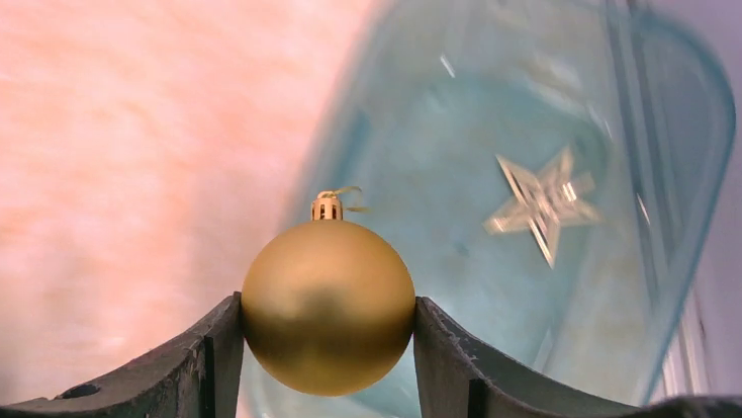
1. Suppose the gold filigree star is moved to where the gold bauble now sits. Which way does it go in the image, left or right?
left
2. Using only one horizontal arrow key, which one, left or right, walks a crosshair from the gold filigree star onto the gold bauble?
left
3. Sorting the gold bauble and the gold filigree star by pixel row counted from the top, smallest first, which ends up first in the list: the gold filigree star or the gold bauble?
the gold filigree star
4. Suppose a depth sensor's output is colored so far things are bright and near things are dark. Which of the gold filigree star or the gold bauble shows up brighter?
the gold filigree star
